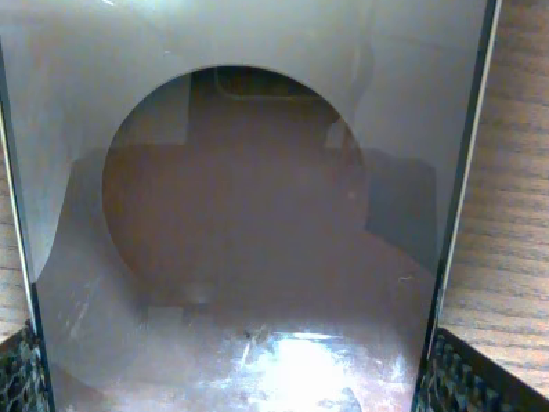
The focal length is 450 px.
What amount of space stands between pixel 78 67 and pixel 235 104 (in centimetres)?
2.8

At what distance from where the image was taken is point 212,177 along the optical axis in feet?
0.272

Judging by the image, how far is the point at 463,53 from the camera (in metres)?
0.079

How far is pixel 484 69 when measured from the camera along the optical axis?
81mm

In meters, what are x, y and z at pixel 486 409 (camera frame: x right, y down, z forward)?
(0.036, 0.035, 0.080)

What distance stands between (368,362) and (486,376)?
0.026 m

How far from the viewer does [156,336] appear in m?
0.093

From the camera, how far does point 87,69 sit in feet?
0.244

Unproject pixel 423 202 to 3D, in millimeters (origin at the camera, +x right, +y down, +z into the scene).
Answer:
(29, -1, 88)

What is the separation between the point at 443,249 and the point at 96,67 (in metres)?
0.075

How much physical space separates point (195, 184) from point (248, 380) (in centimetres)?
4.5

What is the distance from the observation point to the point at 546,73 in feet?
0.271

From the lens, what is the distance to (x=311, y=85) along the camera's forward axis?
7.8cm

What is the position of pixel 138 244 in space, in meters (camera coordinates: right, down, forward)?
(-0.027, 0.007, 0.086)

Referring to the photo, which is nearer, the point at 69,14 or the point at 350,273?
the point at 69,14

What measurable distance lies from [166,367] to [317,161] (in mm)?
54

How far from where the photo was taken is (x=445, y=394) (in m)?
0.094

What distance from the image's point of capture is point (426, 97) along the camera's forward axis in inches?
3.19

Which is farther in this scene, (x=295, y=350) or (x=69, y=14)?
(x=295, y=350)

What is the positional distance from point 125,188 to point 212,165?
17 millimetres
